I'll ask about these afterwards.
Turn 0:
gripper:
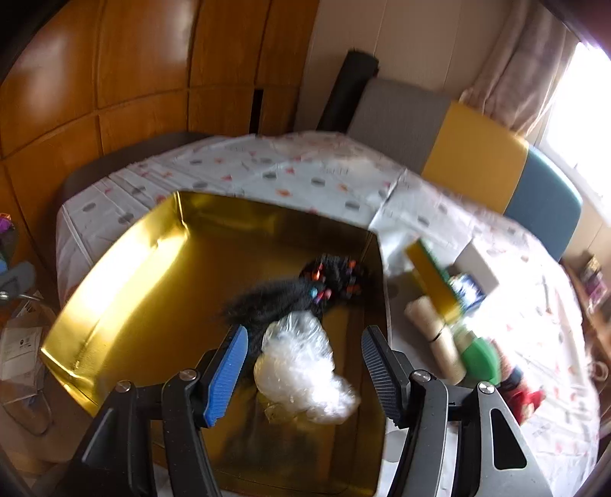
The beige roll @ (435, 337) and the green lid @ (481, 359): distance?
65 mm.
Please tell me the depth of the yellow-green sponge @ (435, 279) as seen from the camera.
233 mm.
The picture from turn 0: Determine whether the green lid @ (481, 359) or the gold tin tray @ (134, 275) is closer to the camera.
The green lid.
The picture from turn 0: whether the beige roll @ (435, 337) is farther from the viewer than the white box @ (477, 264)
No.
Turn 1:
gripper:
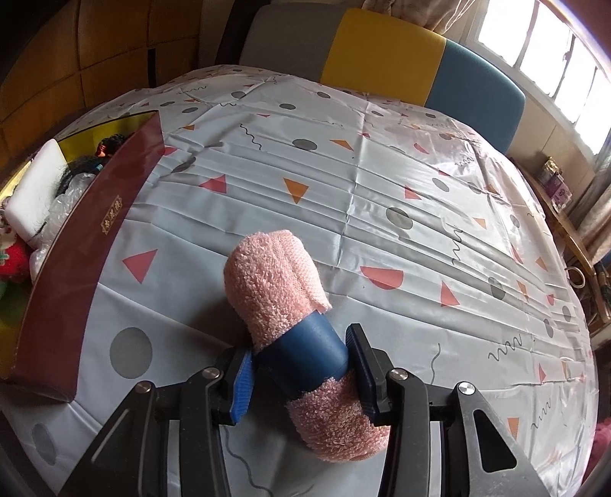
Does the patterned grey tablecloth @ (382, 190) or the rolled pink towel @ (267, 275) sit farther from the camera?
The patterned grey tablecloth.
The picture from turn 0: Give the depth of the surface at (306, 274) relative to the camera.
233 mm.
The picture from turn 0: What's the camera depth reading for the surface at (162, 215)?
263 mm.
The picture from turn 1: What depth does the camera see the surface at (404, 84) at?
566 mm.
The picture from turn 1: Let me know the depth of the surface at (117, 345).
102 mm.
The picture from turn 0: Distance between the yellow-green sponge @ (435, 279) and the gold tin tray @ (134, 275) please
349 mm.
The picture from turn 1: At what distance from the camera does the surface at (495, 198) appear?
302 mm.
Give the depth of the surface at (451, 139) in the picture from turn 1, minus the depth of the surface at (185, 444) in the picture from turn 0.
343 mm.
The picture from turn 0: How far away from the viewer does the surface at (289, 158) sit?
548 mm.
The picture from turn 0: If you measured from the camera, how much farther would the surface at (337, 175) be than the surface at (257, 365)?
358 mm.
